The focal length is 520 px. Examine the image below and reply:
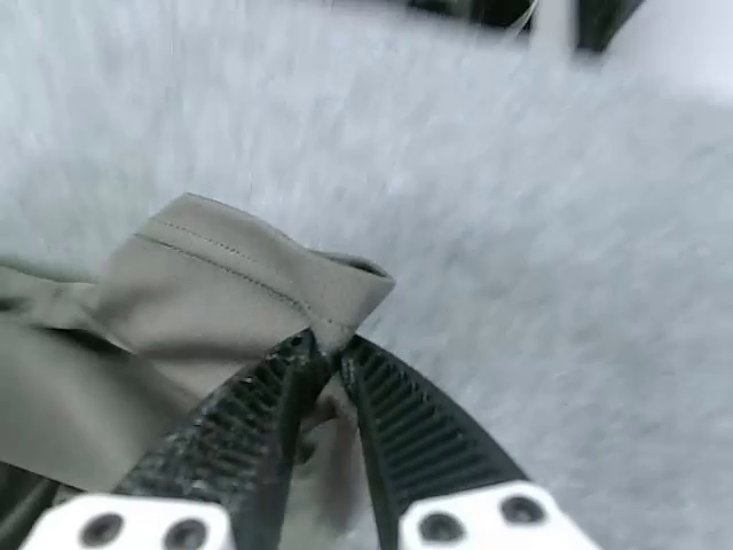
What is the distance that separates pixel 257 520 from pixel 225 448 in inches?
0.57

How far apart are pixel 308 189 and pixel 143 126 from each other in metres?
0.12

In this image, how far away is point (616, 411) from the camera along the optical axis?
0.32 m

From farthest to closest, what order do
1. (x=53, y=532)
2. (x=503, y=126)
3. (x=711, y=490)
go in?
(x=503, y=126) > (x=711, y=490) > (x=53, y=532)

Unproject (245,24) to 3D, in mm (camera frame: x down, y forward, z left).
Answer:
(-179, 384, 84)

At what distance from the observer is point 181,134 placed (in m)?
0.35

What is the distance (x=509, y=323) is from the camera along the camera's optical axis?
0.33 metres

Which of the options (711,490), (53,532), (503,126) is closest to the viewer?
(53,532)

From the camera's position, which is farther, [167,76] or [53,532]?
[167,76]

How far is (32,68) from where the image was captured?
35.7 centimetres

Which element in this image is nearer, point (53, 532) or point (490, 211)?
point (53, 532)

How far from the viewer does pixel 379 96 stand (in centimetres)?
37.4

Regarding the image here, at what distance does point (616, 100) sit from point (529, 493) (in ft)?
1.24

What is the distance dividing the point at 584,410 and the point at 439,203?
0.16 metres

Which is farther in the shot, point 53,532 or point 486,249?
point 486,249

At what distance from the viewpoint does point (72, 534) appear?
0.07 metres

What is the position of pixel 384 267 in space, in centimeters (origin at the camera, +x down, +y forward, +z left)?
(-0.1, 33.6, -1.6)

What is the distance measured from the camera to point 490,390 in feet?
1.04

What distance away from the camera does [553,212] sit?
1.163ft

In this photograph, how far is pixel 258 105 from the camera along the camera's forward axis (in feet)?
1.20

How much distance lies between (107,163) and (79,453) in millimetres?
199

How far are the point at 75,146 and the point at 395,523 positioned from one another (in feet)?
1.14

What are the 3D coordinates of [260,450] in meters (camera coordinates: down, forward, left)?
(0.033, 0.093, 0.018)
